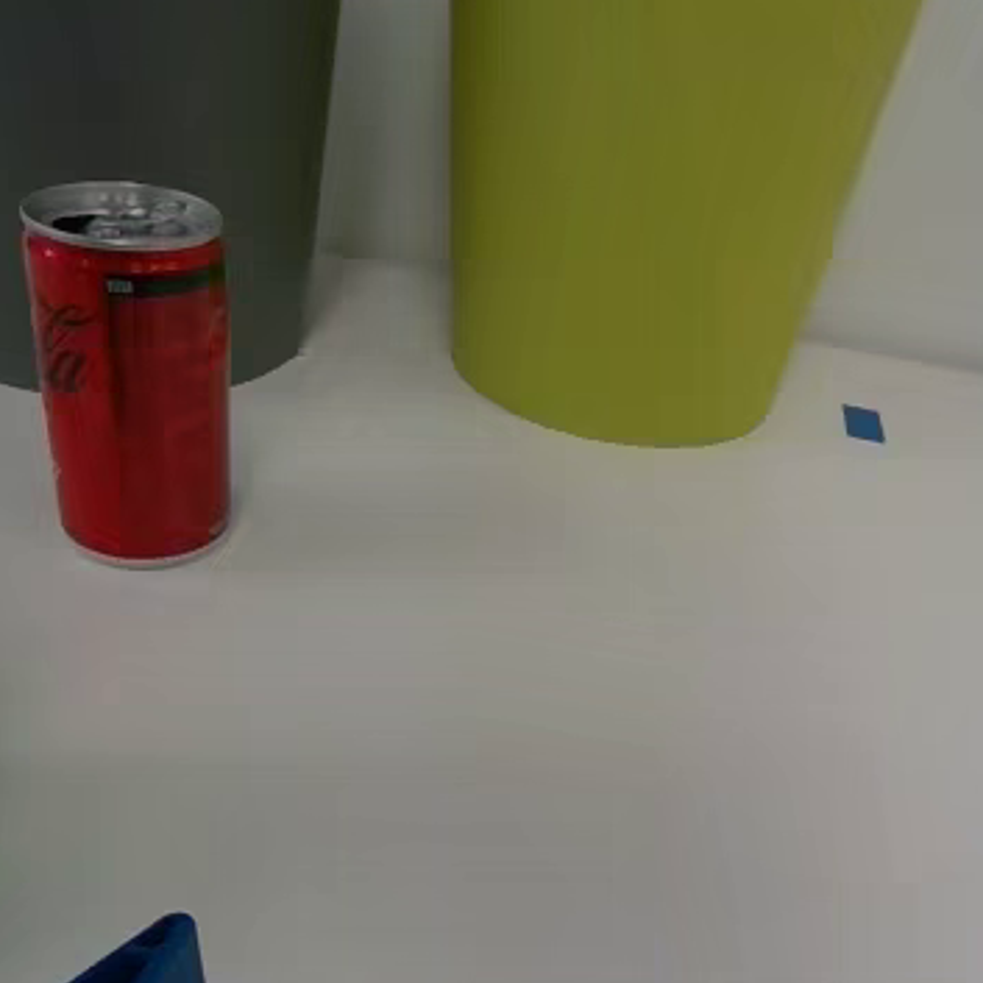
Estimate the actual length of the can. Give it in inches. 4.4 inches
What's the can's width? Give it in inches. 2.0 inches
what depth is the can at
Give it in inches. 12.0 inches
